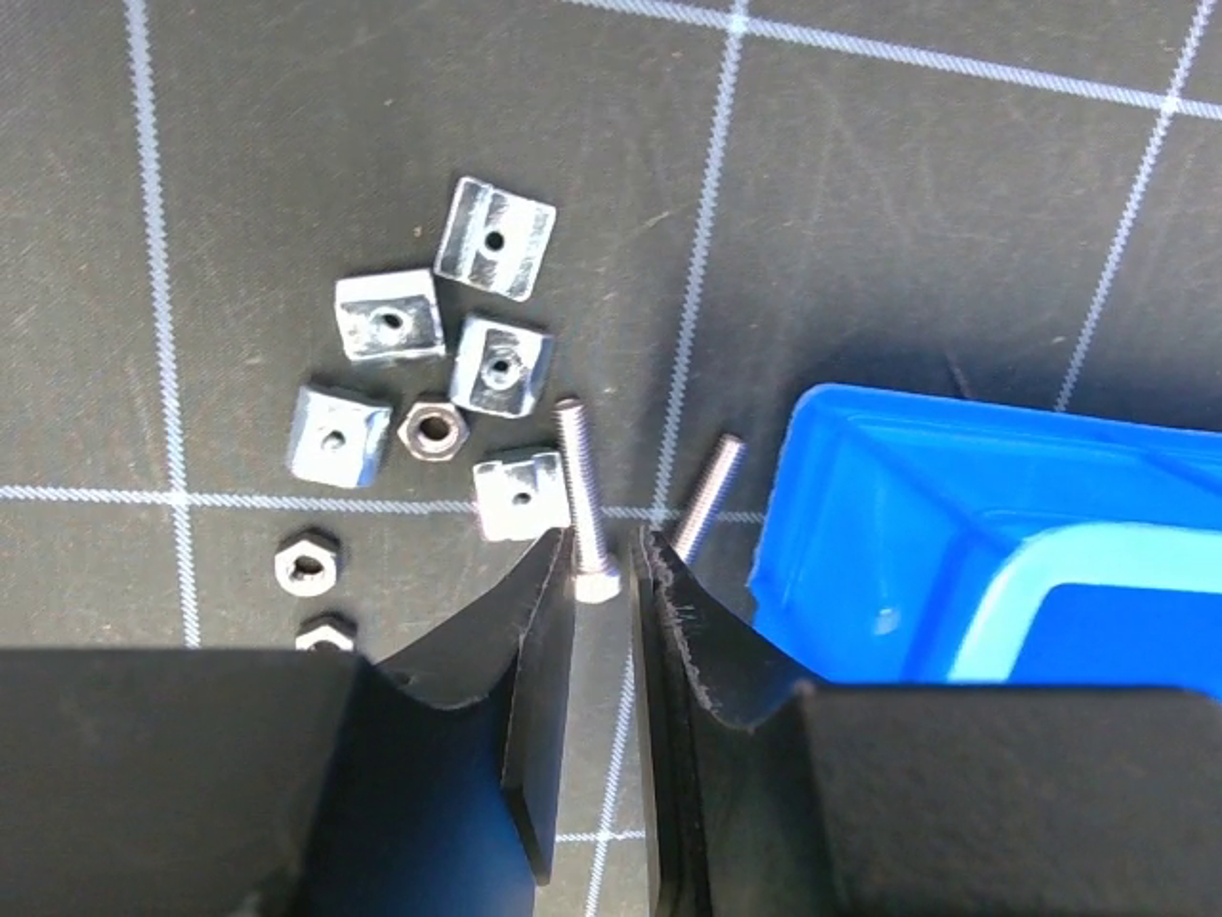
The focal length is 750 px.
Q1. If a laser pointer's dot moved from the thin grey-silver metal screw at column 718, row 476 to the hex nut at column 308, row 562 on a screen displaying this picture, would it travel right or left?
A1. left

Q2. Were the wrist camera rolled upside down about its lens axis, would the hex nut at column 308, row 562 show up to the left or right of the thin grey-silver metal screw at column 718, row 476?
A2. right

